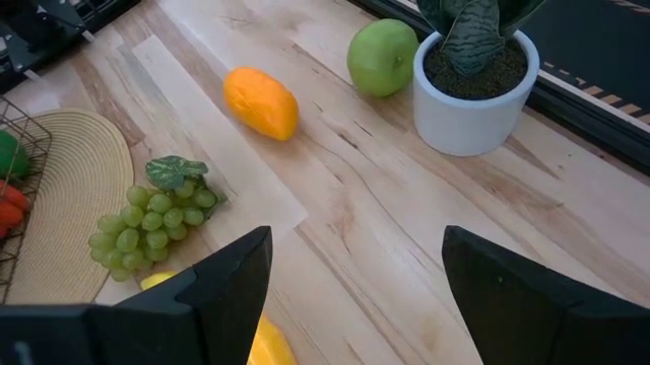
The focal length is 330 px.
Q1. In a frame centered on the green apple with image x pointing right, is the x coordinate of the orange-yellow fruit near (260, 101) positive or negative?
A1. negative

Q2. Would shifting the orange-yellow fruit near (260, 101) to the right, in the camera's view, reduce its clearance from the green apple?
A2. yes

